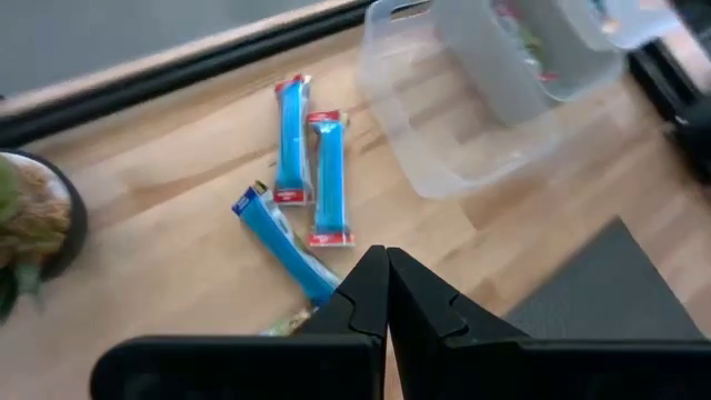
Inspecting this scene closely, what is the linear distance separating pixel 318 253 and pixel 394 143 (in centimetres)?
15.3

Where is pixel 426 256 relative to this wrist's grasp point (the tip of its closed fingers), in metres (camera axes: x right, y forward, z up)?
(0.062, 0.274, -0.037)

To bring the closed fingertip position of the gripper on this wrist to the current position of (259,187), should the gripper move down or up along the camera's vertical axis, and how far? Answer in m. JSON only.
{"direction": "up", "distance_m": 0.035}

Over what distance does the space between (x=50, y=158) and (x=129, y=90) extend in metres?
0.090

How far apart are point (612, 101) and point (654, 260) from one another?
23.7cm

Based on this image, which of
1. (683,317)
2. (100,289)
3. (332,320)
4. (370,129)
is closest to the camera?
(332,320)

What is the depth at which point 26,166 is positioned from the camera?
0.253 meters

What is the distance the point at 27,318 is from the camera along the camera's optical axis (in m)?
0.281

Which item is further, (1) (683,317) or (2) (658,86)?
(2) (658,86)

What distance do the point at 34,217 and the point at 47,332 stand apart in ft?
0.348

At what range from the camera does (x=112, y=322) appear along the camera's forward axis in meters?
0.295

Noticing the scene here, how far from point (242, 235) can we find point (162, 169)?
97 millimetres

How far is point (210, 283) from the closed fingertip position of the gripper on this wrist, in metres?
0.261

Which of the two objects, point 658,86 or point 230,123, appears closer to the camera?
point 230,123

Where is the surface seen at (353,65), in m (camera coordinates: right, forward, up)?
(-0.005, 0.424, 0.163)

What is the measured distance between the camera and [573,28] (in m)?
0.449

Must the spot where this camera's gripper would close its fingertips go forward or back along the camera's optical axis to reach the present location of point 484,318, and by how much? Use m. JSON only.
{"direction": "back", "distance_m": 0.045}

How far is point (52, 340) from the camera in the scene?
28.1 cm

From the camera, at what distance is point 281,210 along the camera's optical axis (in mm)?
354

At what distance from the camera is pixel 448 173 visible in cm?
41.7

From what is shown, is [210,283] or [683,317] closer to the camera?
[210,283]

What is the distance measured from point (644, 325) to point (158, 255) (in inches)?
21.73

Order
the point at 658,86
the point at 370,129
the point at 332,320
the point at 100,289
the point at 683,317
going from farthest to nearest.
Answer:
the point at 658,86, the point at 683,317, the point at 370,129, the point at 100,289, the point at 332,320

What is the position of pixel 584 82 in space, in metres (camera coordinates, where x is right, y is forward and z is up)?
(0.280, 0.439, 0.148)

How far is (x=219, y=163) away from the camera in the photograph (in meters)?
0.352

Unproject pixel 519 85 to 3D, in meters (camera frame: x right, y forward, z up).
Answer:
(0.179, 0.397, 0.131)

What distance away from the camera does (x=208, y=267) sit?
325mm
